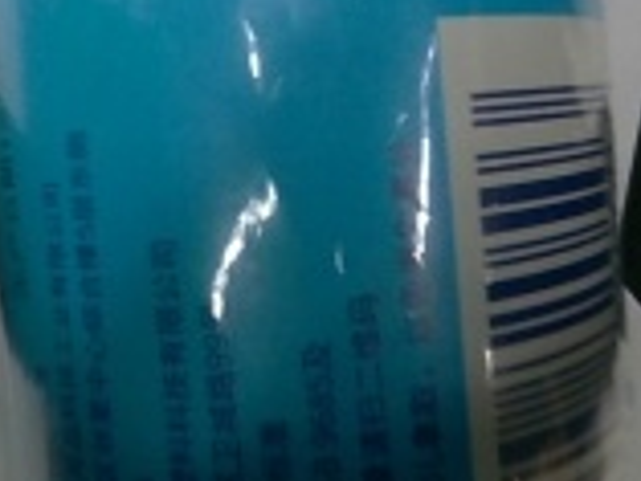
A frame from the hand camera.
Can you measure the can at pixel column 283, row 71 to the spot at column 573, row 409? 4 centimeters
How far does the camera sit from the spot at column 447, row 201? 8 centimeters
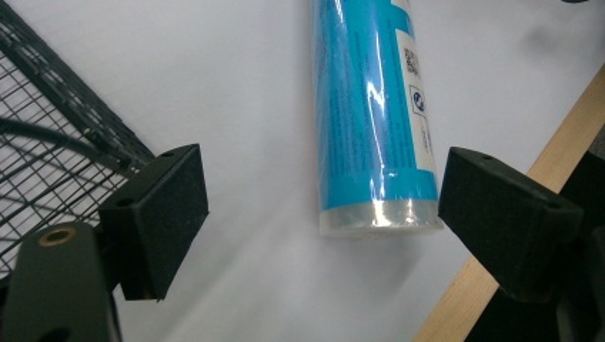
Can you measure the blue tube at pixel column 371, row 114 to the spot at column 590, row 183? 17 centimeters
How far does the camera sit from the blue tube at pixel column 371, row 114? 15 centimeters
